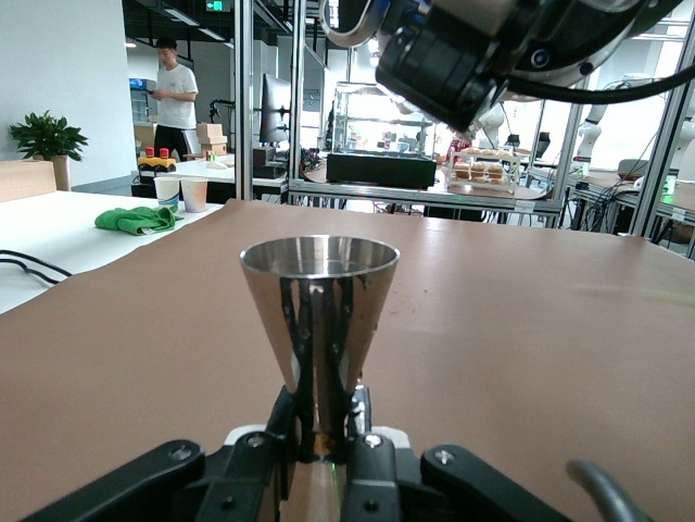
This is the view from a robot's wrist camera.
I need to know which of the point at x=401, y=338 and the point at x=295, y=288 is farther from the camera. Use a full sentence.

Of the point at x=401, y=338 and the point at x=295, y=288, the more distant from the viewpoint is the point at x=401, y=338.

How much distance separates the camera from the point at x=222, y=330? Use a full sentence.

The camera is separated from the point at x=222, y=330 by 50.9 cm.

Find the depth of the point at x=358, y=19. Use a full sentence.

By my estimate, the point at x=358, y=19 is 22.5 cm from the camera.

Determine the distance from the point at x=295, y=288 to the point at x=358, y=19. Use a full sentence.

The distance from the point at x=295, y=288 to the point at x=358, y=19 is 18.1 cm.

Looking at this photo, is the point at x=462, y=273 farther from the camera than the point at x=439, y=450?

Yes.

Checking: how far is the point at x=657, y=344 from my camera right now? Use a full sentence.

Along the camera's viewing axis, the point at x=657, y=344 is 55.4 cm out.

